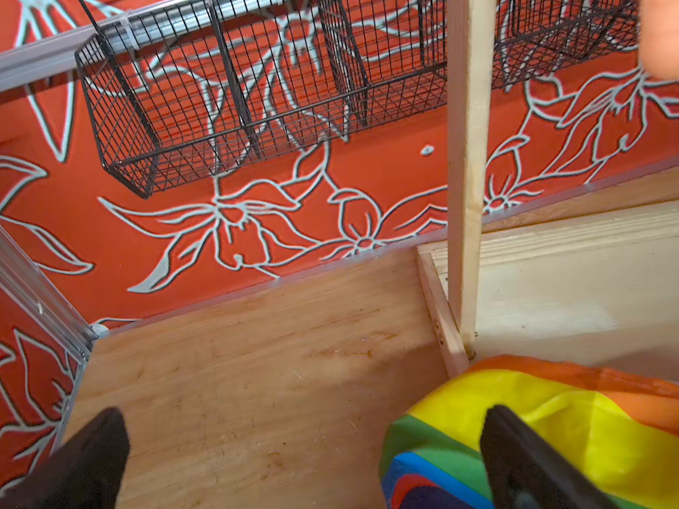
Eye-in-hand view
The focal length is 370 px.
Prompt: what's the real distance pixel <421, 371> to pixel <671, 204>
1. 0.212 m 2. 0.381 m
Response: 2

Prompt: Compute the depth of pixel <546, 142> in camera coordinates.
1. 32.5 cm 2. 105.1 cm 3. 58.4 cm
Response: 3

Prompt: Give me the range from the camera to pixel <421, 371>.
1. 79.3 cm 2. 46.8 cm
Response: 2

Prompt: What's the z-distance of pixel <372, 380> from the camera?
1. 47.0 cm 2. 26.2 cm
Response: 1

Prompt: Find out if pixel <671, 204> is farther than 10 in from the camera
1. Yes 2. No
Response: 1

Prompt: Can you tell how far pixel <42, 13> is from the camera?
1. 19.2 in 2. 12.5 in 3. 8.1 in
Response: 2

